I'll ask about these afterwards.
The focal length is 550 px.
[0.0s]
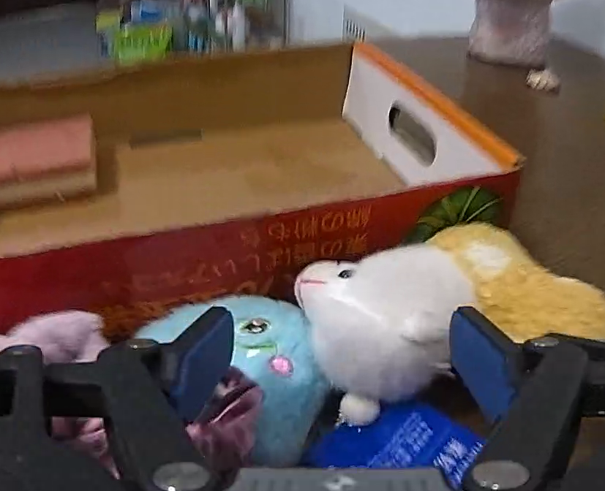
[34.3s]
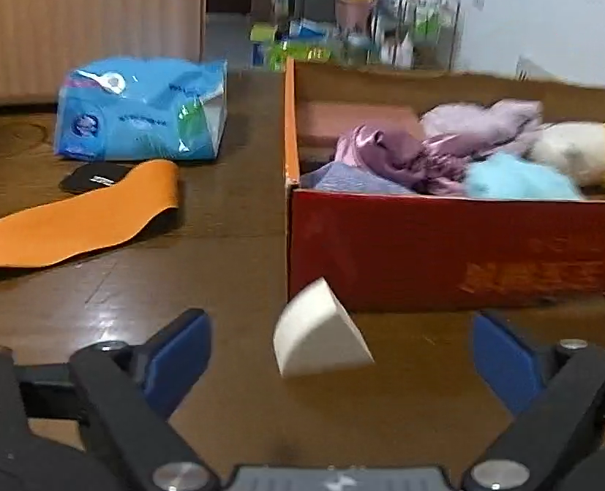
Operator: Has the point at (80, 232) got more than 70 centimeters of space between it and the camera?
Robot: No
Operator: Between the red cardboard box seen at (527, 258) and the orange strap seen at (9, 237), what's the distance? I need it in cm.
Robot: 29.8 centimeters
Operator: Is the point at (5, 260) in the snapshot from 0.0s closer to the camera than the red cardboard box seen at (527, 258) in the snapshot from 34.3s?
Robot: Yes
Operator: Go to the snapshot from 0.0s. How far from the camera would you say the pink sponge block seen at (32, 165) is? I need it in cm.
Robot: 33.1 centimeters
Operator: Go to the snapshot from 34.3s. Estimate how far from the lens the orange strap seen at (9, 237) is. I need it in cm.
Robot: 30.3 centimeters
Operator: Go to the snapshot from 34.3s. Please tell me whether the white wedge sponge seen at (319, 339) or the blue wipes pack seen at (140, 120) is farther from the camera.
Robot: The blue wipes pack
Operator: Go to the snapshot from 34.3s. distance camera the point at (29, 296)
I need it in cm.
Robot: 27.1 centimeters
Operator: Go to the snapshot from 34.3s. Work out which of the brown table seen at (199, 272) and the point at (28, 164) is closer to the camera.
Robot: The brown table seen at (199, 272)
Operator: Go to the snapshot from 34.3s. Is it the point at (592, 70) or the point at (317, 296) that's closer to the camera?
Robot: The point at (317, 296)
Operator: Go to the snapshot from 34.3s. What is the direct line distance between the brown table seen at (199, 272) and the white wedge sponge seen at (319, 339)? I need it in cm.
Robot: 9.6 centimeters
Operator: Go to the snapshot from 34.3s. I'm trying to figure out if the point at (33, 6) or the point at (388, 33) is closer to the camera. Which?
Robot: The point at (33, 6)
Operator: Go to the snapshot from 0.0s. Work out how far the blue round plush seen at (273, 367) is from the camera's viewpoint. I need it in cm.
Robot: 20.0 centimeters
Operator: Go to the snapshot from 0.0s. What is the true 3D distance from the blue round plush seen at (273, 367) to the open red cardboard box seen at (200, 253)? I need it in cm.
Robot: 6.0 centimeters
